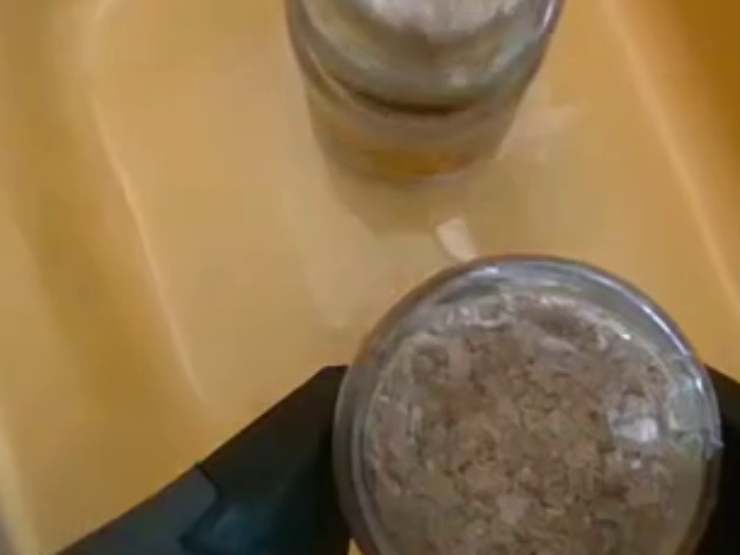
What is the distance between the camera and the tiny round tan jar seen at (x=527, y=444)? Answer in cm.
7.3 centimeters
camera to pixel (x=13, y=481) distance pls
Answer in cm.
9.4 centimeters
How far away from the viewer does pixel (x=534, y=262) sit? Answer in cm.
7.7 centimeters
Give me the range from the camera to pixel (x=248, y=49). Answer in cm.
15.3 centimeters
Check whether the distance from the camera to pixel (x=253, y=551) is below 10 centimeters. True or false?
True
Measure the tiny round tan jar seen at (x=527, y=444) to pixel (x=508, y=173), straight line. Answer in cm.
8.5 centimeters
